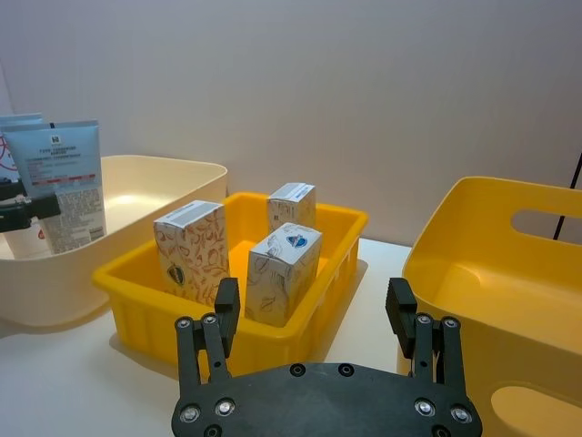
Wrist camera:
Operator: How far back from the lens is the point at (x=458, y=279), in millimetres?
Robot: Approximately 415 millimetres.
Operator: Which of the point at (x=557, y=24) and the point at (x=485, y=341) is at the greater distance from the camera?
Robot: The point at (x=557, y=24).
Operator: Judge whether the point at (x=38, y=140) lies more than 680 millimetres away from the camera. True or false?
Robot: False.
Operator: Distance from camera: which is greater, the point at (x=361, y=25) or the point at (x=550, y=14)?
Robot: The point at (x=361, y=25).
